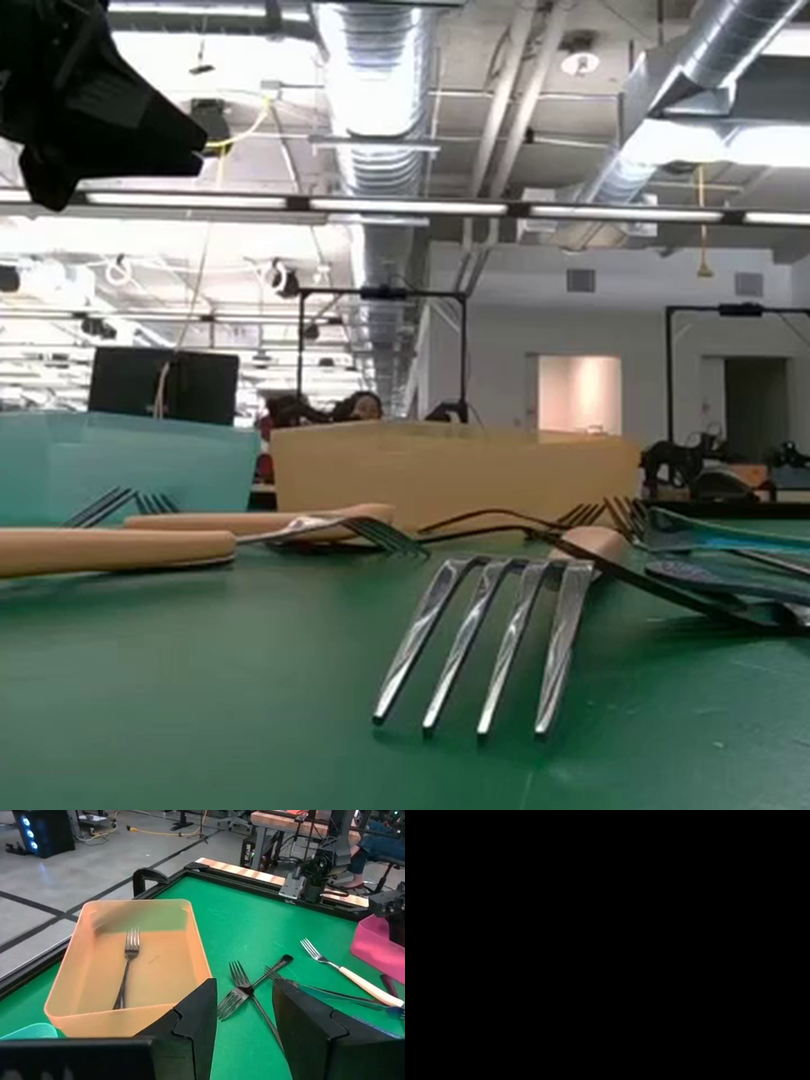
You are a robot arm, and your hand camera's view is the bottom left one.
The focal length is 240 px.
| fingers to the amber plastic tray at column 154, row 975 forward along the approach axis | 25.8 cm. |
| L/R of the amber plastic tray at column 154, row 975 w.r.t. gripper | Left. |
